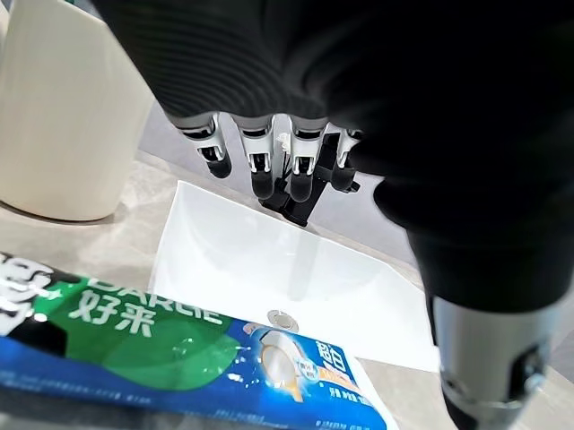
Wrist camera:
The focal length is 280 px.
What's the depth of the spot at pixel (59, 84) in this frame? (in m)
0.161 m.
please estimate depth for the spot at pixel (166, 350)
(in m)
0.115 m.
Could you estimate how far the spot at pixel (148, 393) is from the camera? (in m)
0.098 m.
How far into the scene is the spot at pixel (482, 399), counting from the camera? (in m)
0.063 m.
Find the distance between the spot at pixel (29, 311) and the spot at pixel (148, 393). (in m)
0.053 m.
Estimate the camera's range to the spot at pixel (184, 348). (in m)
0.118 m.
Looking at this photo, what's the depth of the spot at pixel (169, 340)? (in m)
0.118 m.
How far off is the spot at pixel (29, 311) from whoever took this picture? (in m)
0.100 m.
